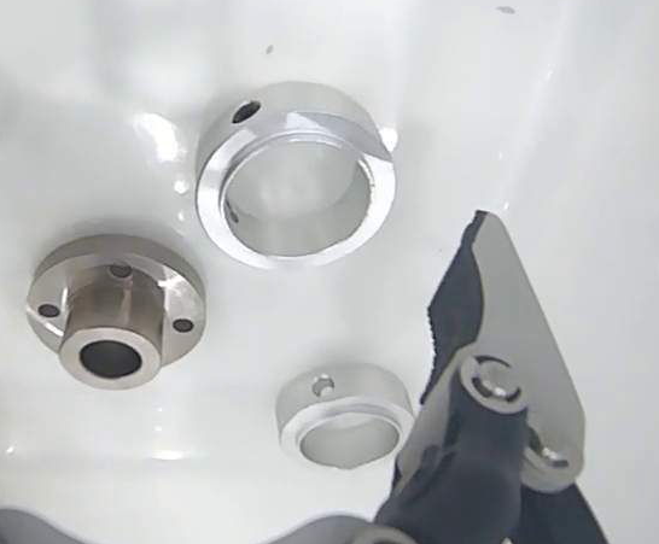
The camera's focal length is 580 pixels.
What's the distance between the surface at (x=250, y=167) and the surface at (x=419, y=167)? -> About 4.6 cm.
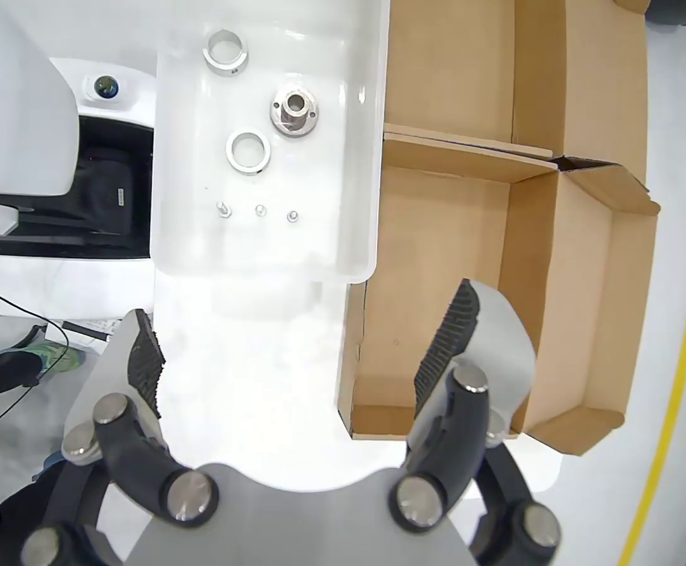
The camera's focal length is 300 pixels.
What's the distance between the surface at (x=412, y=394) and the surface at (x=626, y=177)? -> About 36.1 cm.
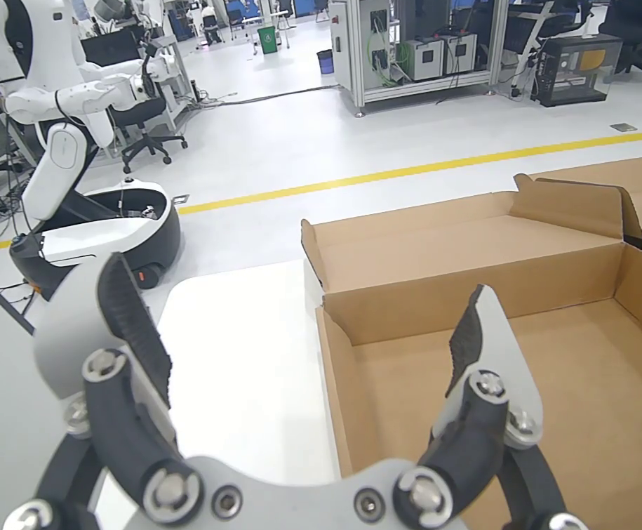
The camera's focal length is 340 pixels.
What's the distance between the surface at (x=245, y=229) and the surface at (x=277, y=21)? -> About 514.7 cm.
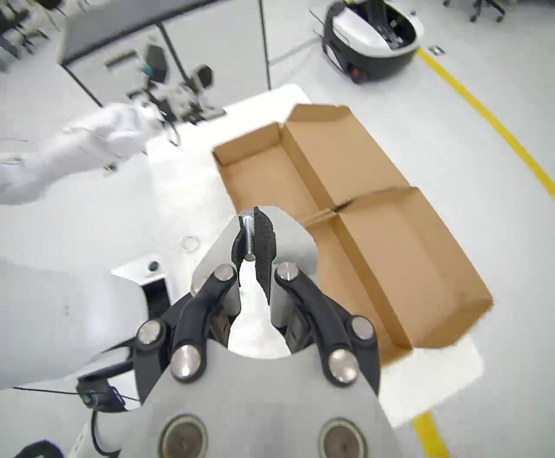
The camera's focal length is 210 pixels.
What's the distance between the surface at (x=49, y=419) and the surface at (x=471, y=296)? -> About 199.4 cm.
